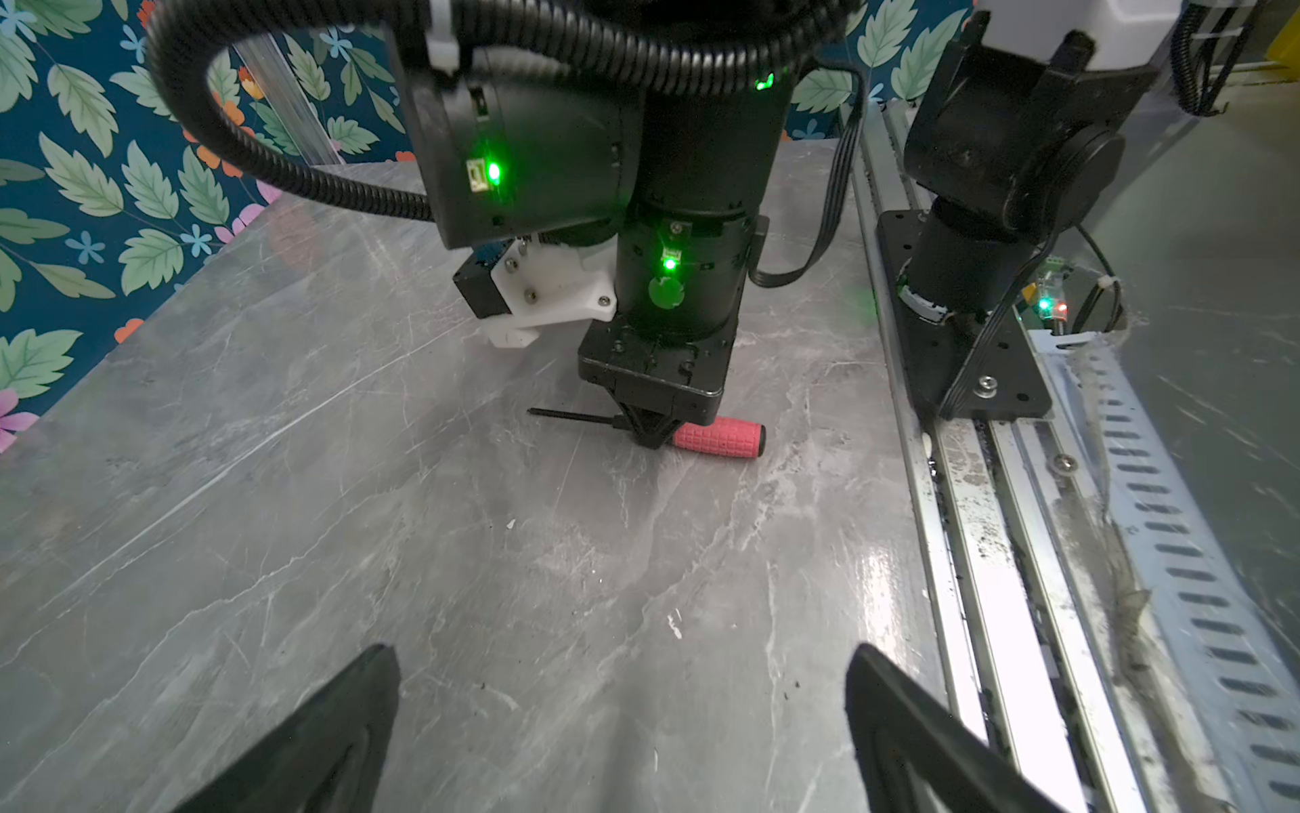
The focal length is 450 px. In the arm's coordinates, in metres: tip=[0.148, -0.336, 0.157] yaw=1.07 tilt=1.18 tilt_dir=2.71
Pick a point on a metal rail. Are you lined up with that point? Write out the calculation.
Metal rail: at (984, 492)
Spot straight below the gripper: (681, 750)
Error right in the image: about 0.178 m
Error up in the image: about 0.108 m
Image right, in the arm's axes = (cos(yaw), sin(yaw)) = (cos(1.07), sin(1.07)) = (0.480, 0.877)
Image up, in the arm's axes = (-sin(yaw), cos(yaw)) = (-0.877, 0.480)
Move = error right * image right + error up * image up = 0.178 * (0.480, 0.877) + 0.108 * (-0.877, 0.480) = (-0.009, 0.208) m
Target = tip + move = (0.148, -0.336) + (-0.009, 0.208) = (0.139, -0.128) m
Length of the move = sqrt((-0.009)^2 + 0.208^2) = 0.208 m
Lined up (within 0.02 m)? 0.208 >= 0.02, so no
